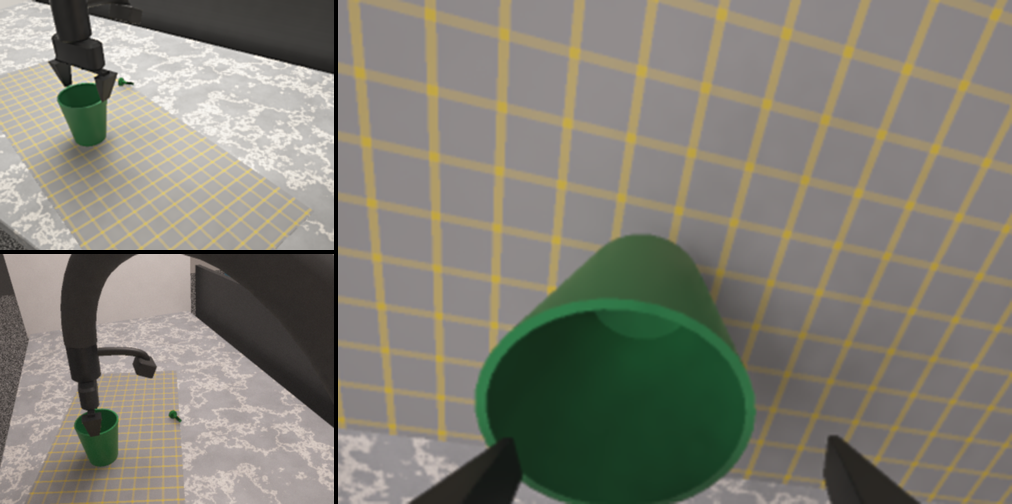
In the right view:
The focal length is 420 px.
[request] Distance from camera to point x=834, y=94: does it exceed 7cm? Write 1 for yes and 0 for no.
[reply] 1
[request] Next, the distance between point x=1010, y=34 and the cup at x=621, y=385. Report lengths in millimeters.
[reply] Estimated: 209mm.
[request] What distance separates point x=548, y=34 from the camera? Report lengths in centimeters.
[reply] Estimated at 16.5cm.
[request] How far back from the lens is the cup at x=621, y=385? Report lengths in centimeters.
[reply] About 17.9cm from the camera.
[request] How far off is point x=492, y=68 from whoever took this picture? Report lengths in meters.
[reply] Point x=492, y=68 sits about 0.170m away.
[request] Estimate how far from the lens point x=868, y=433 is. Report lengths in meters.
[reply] It's roughly 0.232m from the lens.
